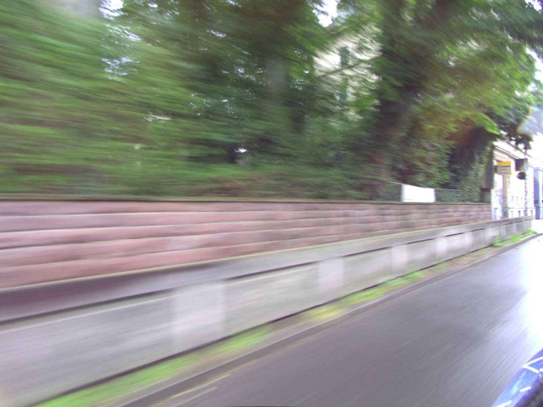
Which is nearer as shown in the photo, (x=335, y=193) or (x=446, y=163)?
(x=335, y=193)

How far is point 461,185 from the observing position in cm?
1623

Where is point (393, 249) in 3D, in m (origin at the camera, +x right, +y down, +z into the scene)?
(2.14, 0.78, 5.98)

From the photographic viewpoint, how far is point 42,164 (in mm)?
4881

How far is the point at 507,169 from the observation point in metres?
19.1

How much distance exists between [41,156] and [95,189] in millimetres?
803

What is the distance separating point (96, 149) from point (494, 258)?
993 cm

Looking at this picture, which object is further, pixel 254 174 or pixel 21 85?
pixel 254 174

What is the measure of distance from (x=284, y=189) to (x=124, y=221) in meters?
4.08

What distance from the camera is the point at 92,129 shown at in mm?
5066

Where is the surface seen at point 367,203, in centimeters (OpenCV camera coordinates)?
(259, 1, 920)

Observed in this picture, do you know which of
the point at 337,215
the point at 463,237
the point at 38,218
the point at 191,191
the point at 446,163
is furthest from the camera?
the point at 446,163

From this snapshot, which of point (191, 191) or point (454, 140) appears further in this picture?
point (454, 140)

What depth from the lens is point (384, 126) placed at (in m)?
10.3

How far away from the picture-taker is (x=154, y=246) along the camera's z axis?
4854mm

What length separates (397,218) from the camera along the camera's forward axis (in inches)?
414

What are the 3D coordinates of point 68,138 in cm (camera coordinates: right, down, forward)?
(-275, -85, 449)

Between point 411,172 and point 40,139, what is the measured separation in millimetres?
12445

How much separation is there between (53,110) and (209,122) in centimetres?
284

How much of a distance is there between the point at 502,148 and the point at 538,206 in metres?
13.4

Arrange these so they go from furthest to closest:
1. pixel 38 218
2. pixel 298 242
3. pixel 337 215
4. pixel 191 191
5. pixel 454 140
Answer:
1. pixel 454 140
2. pixel 337 215
3. pixel 298 242
4. pixel 191 191
5. pixel 38 218

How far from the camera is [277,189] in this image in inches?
312

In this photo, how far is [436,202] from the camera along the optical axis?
1257 cm
